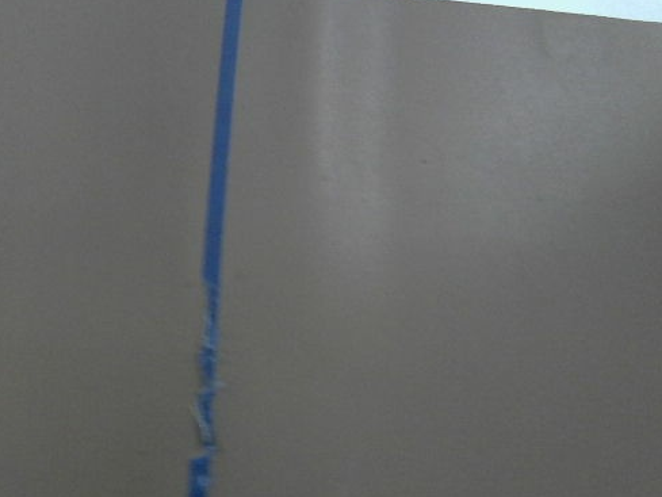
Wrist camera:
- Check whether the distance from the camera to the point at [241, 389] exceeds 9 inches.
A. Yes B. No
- A. Yes
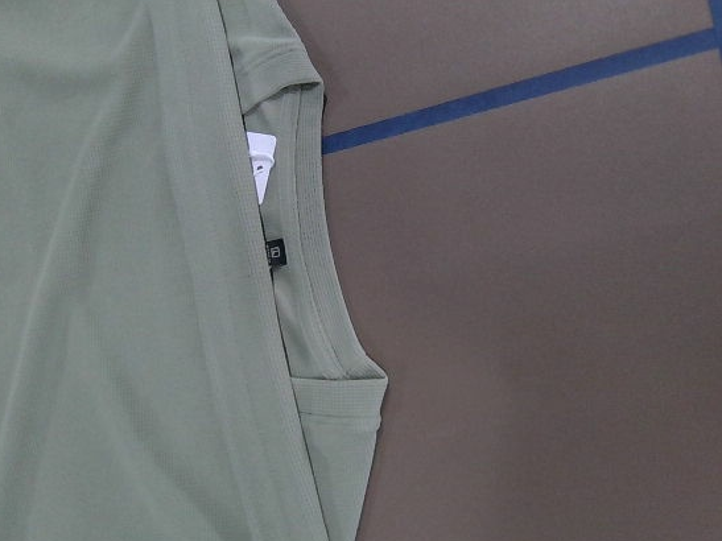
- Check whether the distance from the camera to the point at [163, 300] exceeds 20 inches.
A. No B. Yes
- A. No
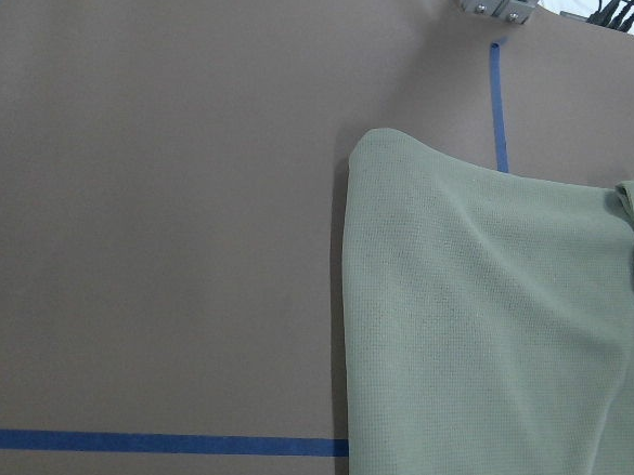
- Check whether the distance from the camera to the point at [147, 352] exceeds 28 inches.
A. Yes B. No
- B. No
